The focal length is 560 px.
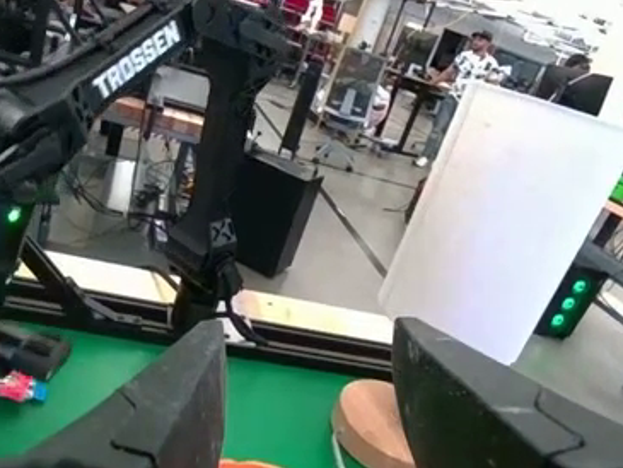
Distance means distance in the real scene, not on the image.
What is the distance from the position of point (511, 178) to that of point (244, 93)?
10.48 inches

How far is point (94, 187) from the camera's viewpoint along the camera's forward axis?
2.643 metres

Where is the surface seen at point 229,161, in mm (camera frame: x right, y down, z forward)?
(-92, -79, 607)

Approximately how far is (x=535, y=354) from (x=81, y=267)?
9.664 ft

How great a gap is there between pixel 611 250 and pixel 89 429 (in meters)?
4.340

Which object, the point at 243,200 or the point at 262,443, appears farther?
the point at 243,200

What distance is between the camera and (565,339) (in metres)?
3.523

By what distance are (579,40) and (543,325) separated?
2.604 m

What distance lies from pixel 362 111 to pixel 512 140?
4659 mm

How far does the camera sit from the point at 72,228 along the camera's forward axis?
2294 millimetres

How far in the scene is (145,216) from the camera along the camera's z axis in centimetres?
250.7

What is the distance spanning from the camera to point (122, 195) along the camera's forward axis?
262.8 centimetres

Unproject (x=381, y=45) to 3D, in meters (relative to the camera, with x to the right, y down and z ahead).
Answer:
(0.599, -1.667, 5.076)

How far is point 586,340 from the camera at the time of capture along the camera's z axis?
11.773 feet

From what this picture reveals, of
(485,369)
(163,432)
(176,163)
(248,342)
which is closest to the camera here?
(163,432)

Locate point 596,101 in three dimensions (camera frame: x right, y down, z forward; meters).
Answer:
(1.733, -0.808, 3.643)

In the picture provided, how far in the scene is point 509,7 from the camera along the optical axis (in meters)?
4.899

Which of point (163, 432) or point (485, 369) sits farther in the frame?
point (485, 369)

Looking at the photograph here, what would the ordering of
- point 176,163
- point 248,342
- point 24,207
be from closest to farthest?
1. point 24,207
2. point 248,342
3. point 176,163

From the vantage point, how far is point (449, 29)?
4999 millimetres

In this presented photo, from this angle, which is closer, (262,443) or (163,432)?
(163,432)

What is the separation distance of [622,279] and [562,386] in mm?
838

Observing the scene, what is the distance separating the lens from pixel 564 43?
4834 millimetres
